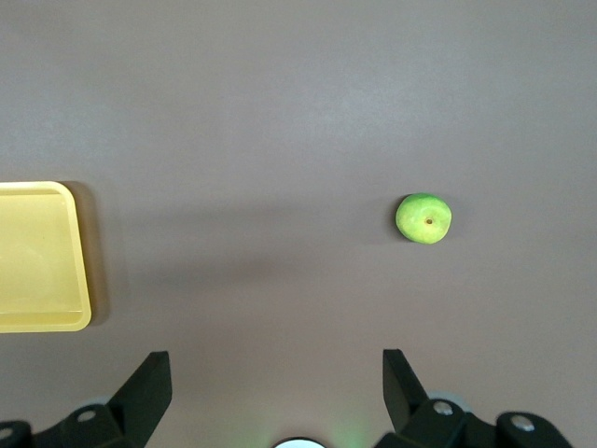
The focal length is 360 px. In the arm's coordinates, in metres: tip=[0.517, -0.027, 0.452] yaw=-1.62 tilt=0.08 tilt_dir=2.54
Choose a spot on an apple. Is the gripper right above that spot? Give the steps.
Apple: at (423, 215)
Where the gripper would land: (303, 210)
Gap right in the picture: about 0.184 m
Gap up in the picture: about 0.000 m
Picture right, in the arm's axes = (cos(yaw), sin(yaw)) = (cos(-1.62), sin(-1.62)) = (-0.049, -0.999)
Picture up, in the arm's axes = (-sin(yaw), cos(yaw)) = (0.999, -0.049)
Move = gap right * picture right + gap up * picture up = 0.184 * (-0.049, -0.999) + 0.000 * (0.999, -0.049) = (-0.009, -0.184) m
Goal = tip + move = (0.517, -0.027) + (-0.009, -0.184) = (0.508, -0.211) m
Length of the move = sqrt((-0.009)^2 + (-0.184)^2) = 0.184 m
Lined up (within 0.02 m)? 0.184 >= 0.02, so no
